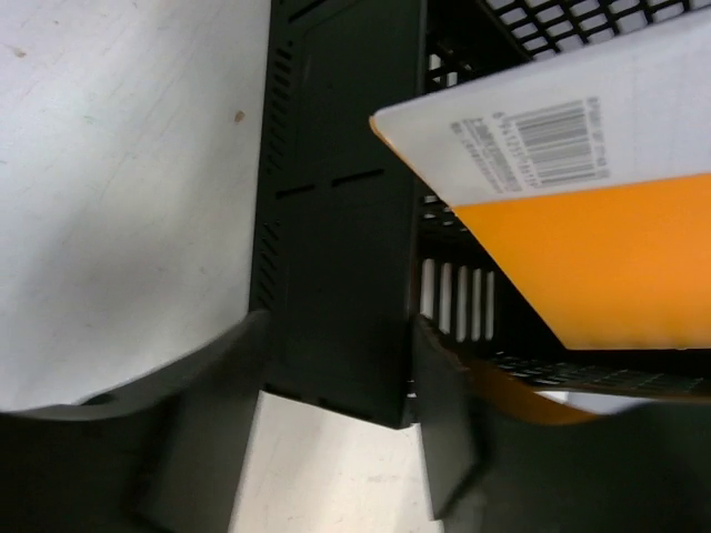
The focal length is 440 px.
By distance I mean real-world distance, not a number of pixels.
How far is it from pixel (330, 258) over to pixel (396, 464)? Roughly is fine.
17 cm
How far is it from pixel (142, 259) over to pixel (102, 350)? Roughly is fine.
3 cm
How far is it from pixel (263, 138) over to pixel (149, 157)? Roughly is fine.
5 cm
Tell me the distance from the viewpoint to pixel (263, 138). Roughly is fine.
19 cm
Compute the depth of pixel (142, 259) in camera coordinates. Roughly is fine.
16 cm
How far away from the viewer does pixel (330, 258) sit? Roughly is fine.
15 cm
